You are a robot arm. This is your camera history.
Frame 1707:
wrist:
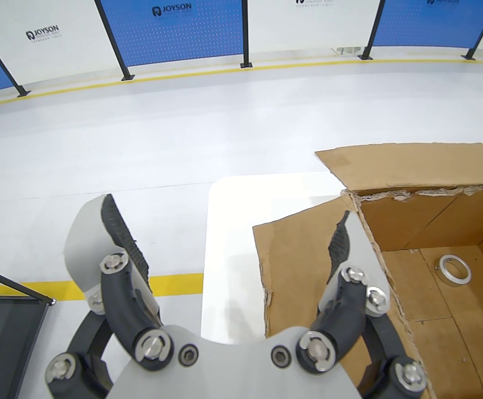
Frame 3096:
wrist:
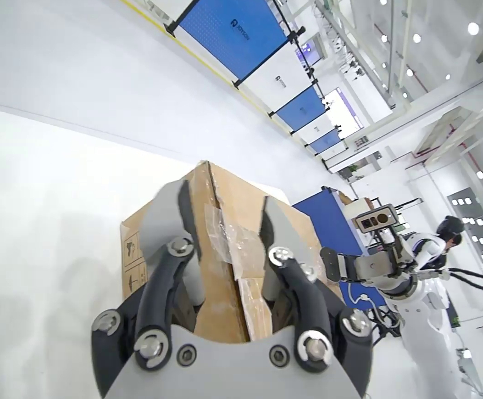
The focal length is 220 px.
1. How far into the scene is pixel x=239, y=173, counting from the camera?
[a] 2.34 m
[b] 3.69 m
[a]
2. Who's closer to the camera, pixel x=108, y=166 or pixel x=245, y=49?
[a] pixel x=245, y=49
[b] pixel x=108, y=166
[b]
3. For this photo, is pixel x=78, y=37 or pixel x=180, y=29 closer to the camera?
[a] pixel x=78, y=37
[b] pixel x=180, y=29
[a]
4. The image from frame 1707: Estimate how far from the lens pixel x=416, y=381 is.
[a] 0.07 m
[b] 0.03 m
[a]
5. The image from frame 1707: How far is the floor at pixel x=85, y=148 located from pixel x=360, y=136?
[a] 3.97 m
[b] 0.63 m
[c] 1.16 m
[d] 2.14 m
[d]
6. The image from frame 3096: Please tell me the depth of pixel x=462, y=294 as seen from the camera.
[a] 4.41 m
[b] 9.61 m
[a]
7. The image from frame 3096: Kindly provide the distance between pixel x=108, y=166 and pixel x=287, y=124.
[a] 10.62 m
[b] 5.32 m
[b]
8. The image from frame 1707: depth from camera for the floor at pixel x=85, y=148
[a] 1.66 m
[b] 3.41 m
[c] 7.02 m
[a]
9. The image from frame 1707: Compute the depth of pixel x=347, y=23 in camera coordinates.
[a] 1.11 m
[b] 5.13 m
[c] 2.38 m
[c]
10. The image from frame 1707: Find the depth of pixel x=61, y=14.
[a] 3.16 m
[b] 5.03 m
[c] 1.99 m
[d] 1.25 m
[c]
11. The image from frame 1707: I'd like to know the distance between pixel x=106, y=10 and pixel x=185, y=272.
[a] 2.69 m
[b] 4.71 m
[a]
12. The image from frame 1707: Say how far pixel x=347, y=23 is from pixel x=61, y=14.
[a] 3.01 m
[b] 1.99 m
[a]
